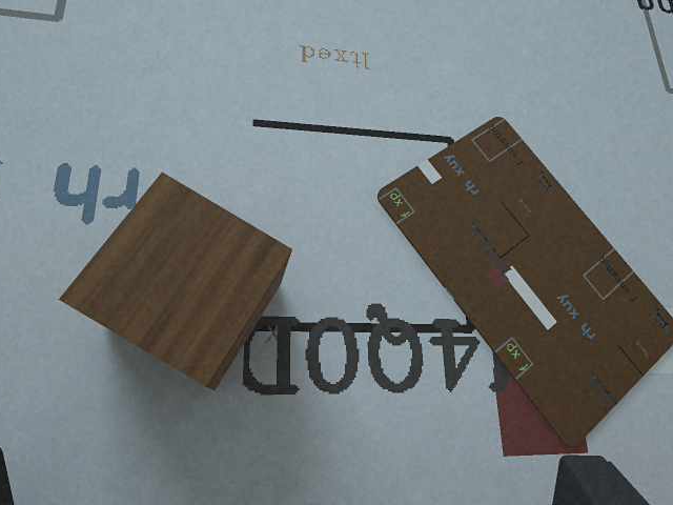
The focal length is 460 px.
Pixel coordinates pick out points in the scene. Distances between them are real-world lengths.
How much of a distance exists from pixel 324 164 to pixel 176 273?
0.202 feet

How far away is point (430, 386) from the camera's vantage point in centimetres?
12.0

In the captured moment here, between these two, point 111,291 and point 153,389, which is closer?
point 111,291

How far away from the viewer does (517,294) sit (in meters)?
0.132

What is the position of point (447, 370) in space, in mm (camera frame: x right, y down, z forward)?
(29, 31, 122)

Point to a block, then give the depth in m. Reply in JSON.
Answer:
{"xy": [182, 280], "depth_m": 0.086}

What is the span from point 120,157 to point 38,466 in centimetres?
7.6

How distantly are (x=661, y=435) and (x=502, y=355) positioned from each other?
50mm

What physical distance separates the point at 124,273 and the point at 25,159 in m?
0.059

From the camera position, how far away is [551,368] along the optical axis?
0.417 feet

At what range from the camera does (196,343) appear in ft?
0.273

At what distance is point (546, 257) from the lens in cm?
13.8

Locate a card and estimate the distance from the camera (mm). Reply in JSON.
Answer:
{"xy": [532, 276], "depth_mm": 135}

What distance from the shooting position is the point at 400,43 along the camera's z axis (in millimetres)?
153

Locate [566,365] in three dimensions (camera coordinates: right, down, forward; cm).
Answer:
(6.3, 3.1, 12.8)

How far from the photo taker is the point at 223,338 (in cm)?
8.4

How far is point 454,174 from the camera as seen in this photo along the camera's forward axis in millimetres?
140

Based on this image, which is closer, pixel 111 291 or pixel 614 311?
pixel 111 291
